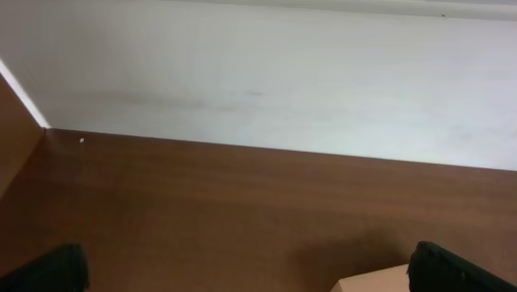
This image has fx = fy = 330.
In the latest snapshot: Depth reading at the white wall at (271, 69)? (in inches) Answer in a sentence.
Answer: From where the picture was taken, the white wall at (271, 69) is about 24.2 inches away.
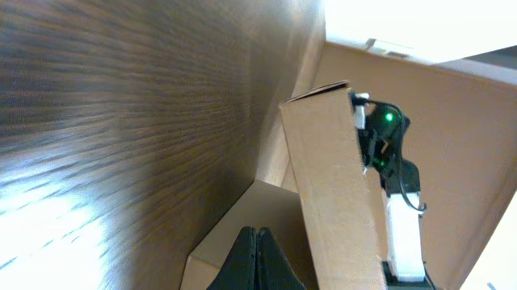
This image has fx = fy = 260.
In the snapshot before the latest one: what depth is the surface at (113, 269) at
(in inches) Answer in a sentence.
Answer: The surface at (113, 269) lies at roughly 24.3 inches from the camera.
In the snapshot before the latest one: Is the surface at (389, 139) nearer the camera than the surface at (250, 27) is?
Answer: No
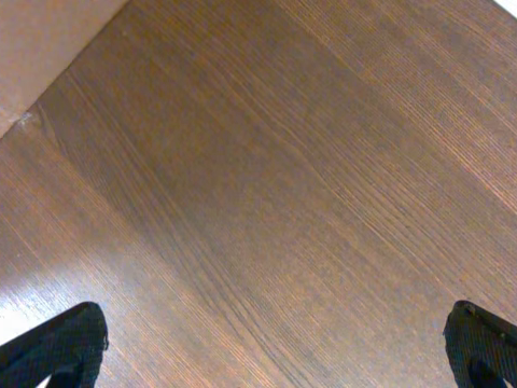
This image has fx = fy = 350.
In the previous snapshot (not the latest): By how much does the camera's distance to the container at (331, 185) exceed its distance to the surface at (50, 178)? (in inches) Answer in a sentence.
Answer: Relative to the surface at (50, 178), the container at (331, 185) is further back by 3.4 inches.
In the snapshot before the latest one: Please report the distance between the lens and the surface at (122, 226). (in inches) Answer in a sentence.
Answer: Looking through the camera, the surface at (122, 226) is about 4.1 inches away.
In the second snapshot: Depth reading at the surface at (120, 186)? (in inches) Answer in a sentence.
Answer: Seen from the camera, the surface at (120, 186) lies at a depth of 3.8 inches.
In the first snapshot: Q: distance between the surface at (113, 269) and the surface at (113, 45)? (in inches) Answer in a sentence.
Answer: Going straight from the surface at (113, 269) to the surface at (113, 45) covers 16.5 inches.
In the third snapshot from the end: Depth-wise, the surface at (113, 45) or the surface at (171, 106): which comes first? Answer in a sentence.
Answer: Depth-wise, of the surface at (113, 45) and the surface at (171, 106), the nearer is the surface at (113, 45).
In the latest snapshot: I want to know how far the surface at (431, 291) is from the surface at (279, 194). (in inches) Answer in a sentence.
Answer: In the real scene, the surface at (431, 291) and the surface at (279, 194) are separated by 7.0 inches, point to point.
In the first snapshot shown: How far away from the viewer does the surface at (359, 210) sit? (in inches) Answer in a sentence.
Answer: From where the picture was taken, the surface at (359, 210) is about 27.7 inches away.
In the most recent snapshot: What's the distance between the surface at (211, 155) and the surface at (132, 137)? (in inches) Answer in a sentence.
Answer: Going straight from the surface at (211, 155) to the surface at (132, 137) covers 3.6 inches.
